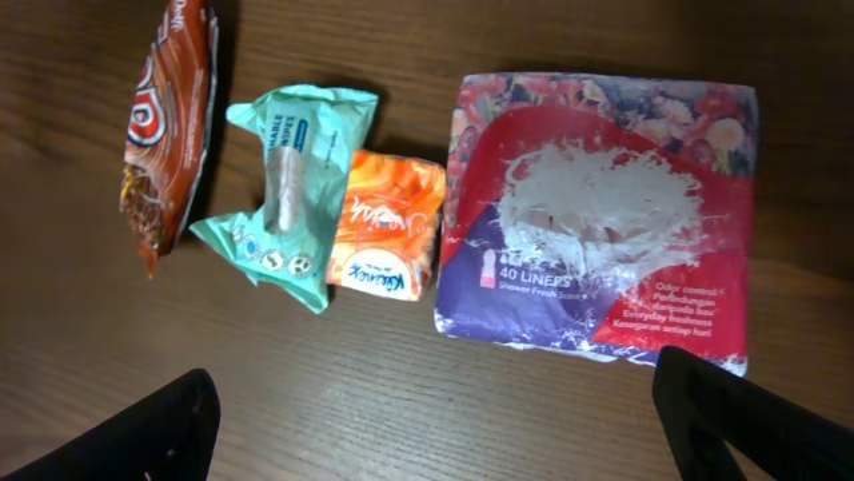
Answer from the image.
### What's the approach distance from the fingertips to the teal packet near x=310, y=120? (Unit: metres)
Around 0.160 m.

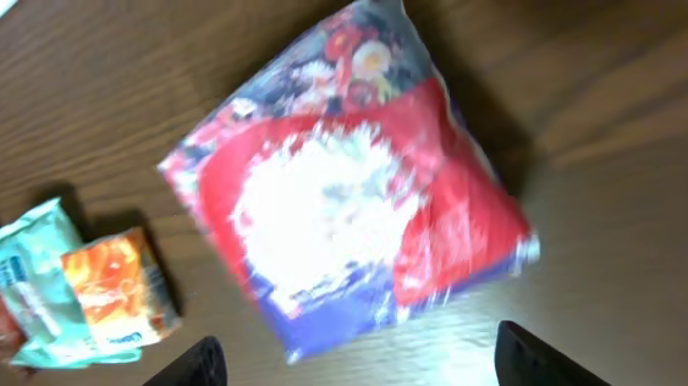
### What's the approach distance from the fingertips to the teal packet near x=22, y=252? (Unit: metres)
Around 0.151 m.

